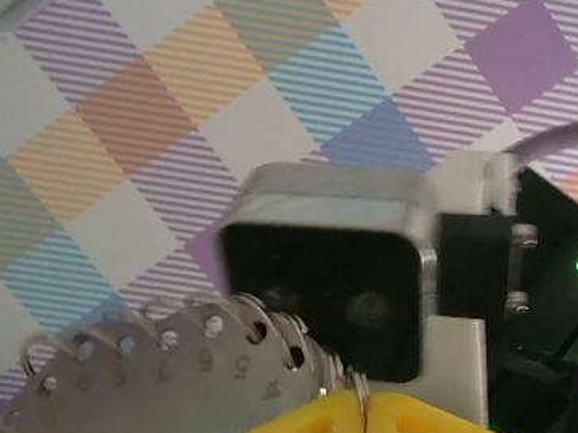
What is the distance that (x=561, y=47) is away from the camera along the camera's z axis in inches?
23.37

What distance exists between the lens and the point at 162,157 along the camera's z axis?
65.4 centimetres

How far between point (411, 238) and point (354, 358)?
0.111 feet

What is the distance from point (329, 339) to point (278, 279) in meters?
0.018

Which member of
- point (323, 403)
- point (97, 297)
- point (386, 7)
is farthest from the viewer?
point (97, 297)

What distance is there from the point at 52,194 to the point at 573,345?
0.574m

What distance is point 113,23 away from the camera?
2.054 ft

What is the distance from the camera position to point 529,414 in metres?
0.233

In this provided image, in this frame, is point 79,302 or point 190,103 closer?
point 190,103

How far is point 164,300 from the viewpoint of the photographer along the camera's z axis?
688 millimetres

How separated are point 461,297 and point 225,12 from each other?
1.778 ft

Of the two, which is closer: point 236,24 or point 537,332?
point 537,332

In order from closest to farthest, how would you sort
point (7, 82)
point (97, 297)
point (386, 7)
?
point (386, 7) → point (7, 82) → point (97, 297)

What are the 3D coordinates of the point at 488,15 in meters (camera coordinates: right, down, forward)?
(0.196, -0.198, 0.594)

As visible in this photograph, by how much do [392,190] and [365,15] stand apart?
0.521m

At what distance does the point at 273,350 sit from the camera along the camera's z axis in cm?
11.6

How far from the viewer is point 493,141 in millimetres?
621

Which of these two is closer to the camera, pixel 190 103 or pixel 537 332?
pixel 537 332

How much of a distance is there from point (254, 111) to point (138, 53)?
125 millimetres

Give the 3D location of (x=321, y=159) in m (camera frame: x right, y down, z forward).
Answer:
(0.034, -0.058, 0.641)

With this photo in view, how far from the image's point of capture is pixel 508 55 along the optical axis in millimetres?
601

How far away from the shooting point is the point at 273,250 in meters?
0.124

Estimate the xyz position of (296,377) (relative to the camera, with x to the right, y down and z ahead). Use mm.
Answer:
(2, 29, 117)
